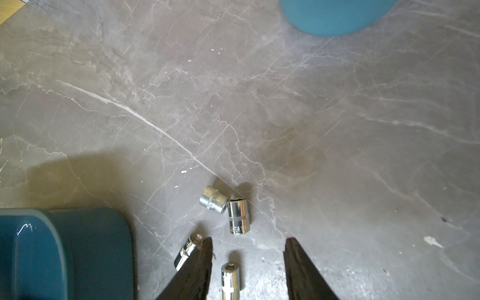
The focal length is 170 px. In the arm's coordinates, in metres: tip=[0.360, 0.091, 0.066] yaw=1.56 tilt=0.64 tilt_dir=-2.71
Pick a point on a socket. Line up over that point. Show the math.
Socket: pixel (230, 282)
Spot straight below the gripper: (263, 218)
Error right in the image: about -0.027 m
Error up in the image: about -0.048 m
Image right, in the arm's axes = (cos(yaw), sin(yaw)) = (cos(1.56), sin(1.56)) = (0.011, 1.000)
Image up, in the arm's axes = (-sin(yaw), cos(yaw)) = (-1.000, 0.011)
Move = error right * image right + error up * image up = -0.027 * (0.011, 1.000) + (-0.048) * (-1.000, 0.011) = (0.048, -0.028) m
New position = tip + move = (0.360, 0.091) + (0.048, -0.028) = (0.408, 0.063) m
Distance to move = sqrt(0.048^2 + (-0.028)^2) = 0.056 m
Already lined up (within 0.02 m)? 0.056 >= 0.02, so no
